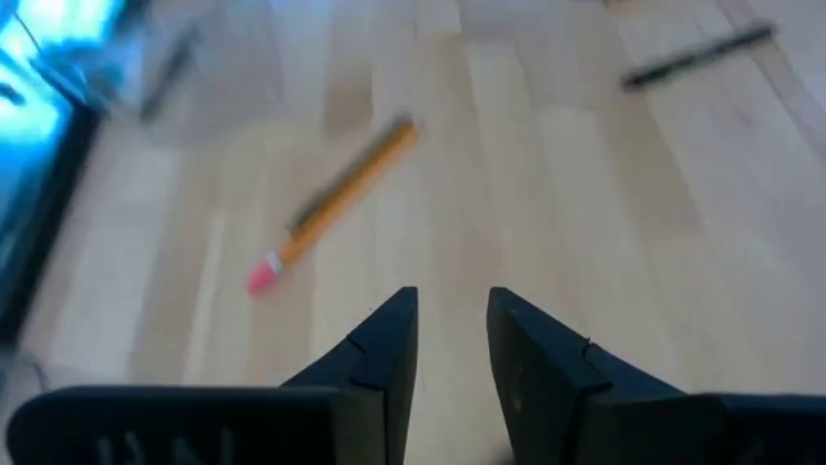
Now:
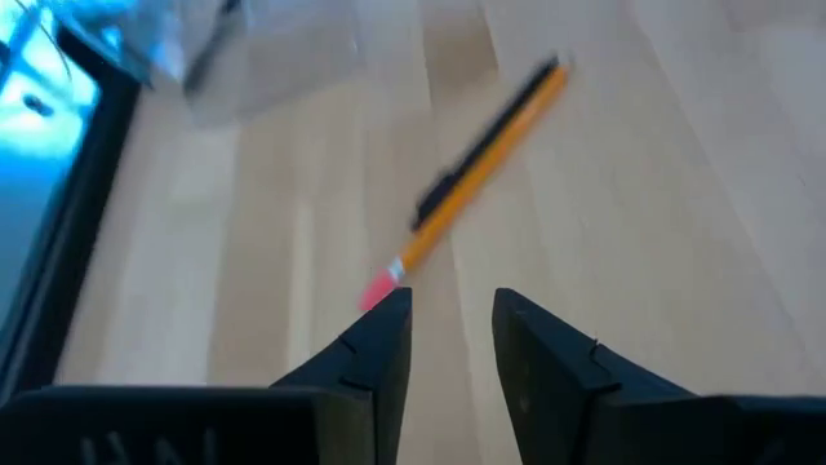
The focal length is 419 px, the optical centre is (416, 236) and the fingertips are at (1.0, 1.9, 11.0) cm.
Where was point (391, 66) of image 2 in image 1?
[298, 112]
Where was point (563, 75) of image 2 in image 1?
[414, 134]
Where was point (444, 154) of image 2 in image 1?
[323, 180]
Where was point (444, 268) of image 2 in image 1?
[309, 265]
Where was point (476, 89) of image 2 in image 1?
[355, 131]
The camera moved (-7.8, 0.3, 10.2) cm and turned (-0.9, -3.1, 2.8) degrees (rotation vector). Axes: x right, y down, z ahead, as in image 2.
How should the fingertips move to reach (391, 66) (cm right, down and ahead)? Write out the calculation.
In image 1: (298, 112)
Lens distortion: small
Without the rotation = (298, 112) rotated by (0.9, 3.1, -2.8) degrees = (316, 112)
Disparity in x = 316 − 391 = -75 px
Pixels from centre = 316 − 416 = -100 px
Depth = (focal length × move right − pixels from centre × move ahead) / disparity = (419 × (-7.8) − (-100) × 10.2) / (-75) = (-3268.2 − (-1020)) / (-75) = -2248.2 / (-75) = 30.0 cm
Right of the camera = (x − centre x) × depth / focal length = (391 − 416) × 30.0 / 419 = -1.8 cm
Down from the camera = (y − centre y) × depth / focal length = (66 − 236) × 30.0 / 419 = -12.2 cm
Offset = (right, down, depth) − fingertips = (-1.8, -12.2, 30.0) − (1.0, 1.9, 11.0) = (-2.8, -14.1, 19.0) cm
Would closing now pinch that exact spot? no
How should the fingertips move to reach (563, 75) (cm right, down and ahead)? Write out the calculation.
In image 1: (414, 134)
Lens distortion: small
Without the rotation = (414, 134) rotated by (0.9, 3.1, -2.8) degrees = (432, 127)
Disparity in x = 432 − 563 = -131 px
Pixels from centre = 432 − 416 = 16 px
Depth = (focal length × move right − pixels from centre × move ahead) / disparity = (419 × (-7.8) − 16 × 10.2) / (-131) = (-3268.2 − 163.2) / (-131) = -3431.4 / (-131) = 26.2 cm
Right of the camera = (x − centre x) × depth / focal length = (563 − 416) × 26.2 / 419 = 9.2 cm
Down from the camera = (y − centre y) × depth / focal length = (75 − 236) × 26.2 / 419 = -10.1 cm
Offset = (right, down, depth) − fingertips = (9.2, -10.1, 26.2) − (1.0, 1.9, 11.0) = (8.2, -12.0, 15.2) cm
Would closing now pinch that exact spot? no
